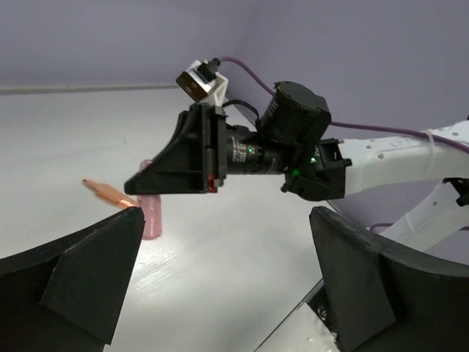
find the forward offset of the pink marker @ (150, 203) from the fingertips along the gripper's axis around 3.5 inches
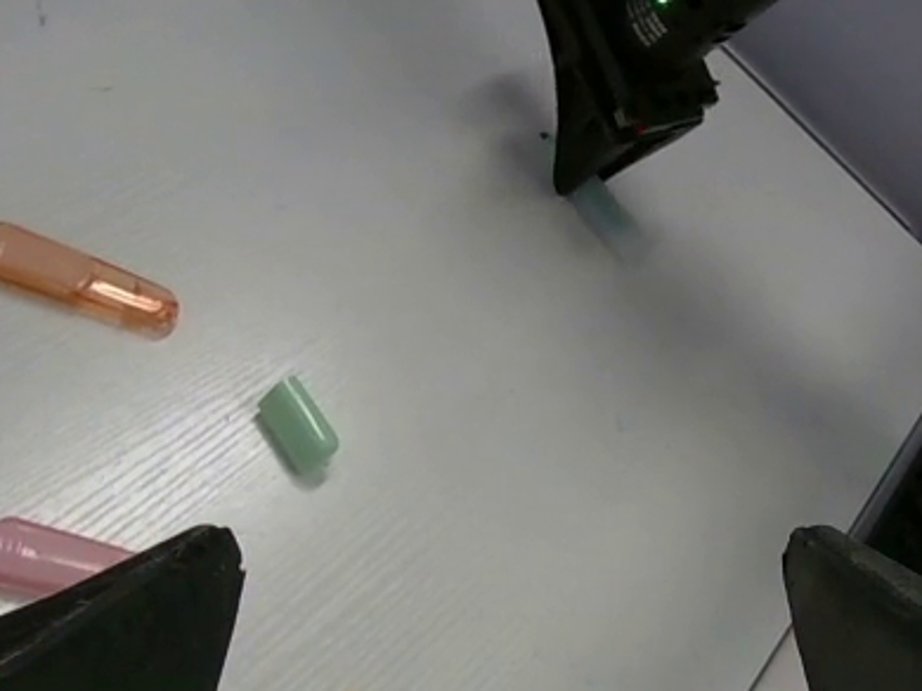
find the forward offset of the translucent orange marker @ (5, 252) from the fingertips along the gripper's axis around 9.2 inches
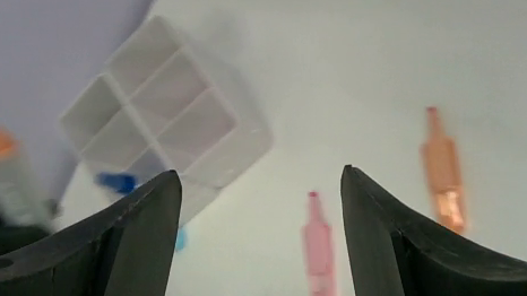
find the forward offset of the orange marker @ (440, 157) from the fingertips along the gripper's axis around 5.7 inches
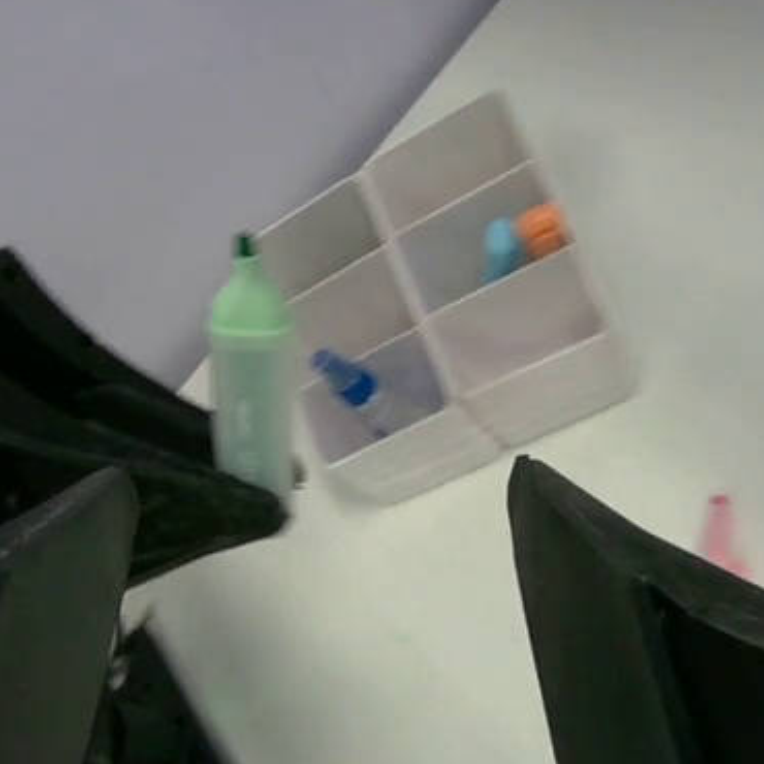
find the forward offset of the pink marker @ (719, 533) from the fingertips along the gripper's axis around 4.7 inches
